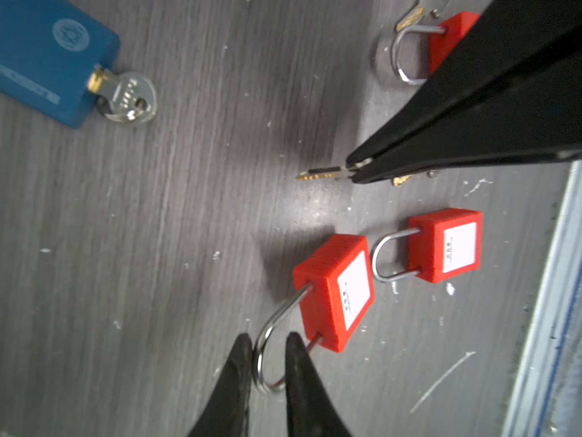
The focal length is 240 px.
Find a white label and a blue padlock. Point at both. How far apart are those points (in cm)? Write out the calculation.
White label: pixel (461, 235), depth ≈ 15.9 cm
Blue padlock: pixel (31, 47), depth ≈ 8.3 cm
Difference across the image ≈ 21.7 cm
Depth difference = 15.9 − 8.3 = 7.6 cm
Straight-line distance = √(difference across the image² + depth difference²) = √(21.7² + 7.6²) = 23.0 cm
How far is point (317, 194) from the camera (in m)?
0.14
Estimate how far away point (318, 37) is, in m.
0.13
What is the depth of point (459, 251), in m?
0.16
